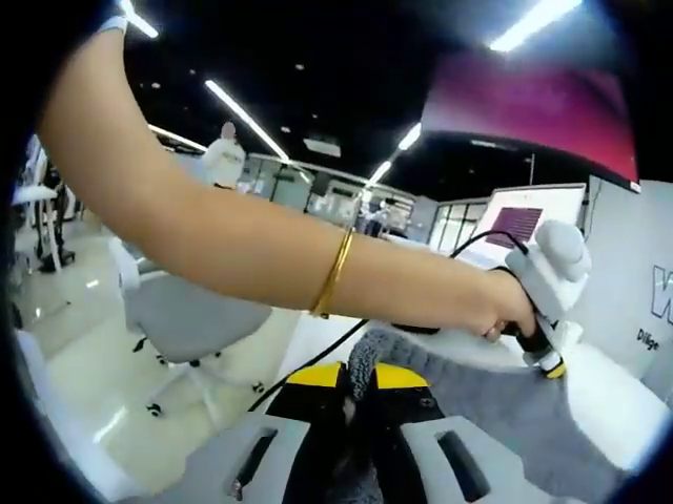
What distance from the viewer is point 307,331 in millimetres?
269

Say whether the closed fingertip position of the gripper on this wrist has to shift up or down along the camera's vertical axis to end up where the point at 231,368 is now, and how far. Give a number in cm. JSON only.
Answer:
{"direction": "down", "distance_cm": 54.7}

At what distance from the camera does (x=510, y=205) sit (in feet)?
1.504

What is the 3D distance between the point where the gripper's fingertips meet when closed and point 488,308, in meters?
0.104

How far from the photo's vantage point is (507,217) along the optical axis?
45.6 centimetres

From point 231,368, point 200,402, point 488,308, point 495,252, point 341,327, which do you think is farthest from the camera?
point 231,368

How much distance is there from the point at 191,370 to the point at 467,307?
1.230 metres

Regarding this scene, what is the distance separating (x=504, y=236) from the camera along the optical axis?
1.456 feet

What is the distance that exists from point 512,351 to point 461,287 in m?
0.352

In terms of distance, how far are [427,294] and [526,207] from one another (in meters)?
0.474

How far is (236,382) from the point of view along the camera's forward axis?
903 millimetres

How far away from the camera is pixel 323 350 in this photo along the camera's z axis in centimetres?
23.7

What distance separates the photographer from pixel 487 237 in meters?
0.511

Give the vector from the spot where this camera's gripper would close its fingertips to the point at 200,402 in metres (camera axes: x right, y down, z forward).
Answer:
(-0.673, 0.592, 0.537)

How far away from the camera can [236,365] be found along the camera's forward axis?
3.345ft

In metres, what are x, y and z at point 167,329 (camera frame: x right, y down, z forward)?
(-0.523, 0.204, 0.458)

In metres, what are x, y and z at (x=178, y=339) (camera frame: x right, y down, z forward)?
(-0.474, 0.226, 0.451)

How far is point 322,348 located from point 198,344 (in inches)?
19.13

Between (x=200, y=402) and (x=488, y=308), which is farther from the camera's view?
(x=200, y=402)

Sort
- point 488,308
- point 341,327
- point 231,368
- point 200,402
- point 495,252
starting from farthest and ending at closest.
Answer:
1. point 231,368
2. point 200,402
3. point 495,252
4. point 341,327
5. point 488,308

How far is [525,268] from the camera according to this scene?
0.510 ft

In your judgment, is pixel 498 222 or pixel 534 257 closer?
pixel 534 257

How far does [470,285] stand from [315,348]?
17.8 cm

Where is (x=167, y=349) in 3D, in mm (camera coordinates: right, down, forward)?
(-488, 245, 411)

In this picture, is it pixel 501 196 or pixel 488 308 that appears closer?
pixel 488 308

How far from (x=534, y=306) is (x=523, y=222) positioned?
1.165 ft

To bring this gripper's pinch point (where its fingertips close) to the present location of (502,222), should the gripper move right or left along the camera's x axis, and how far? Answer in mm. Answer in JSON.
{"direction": "right", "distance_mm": 396}
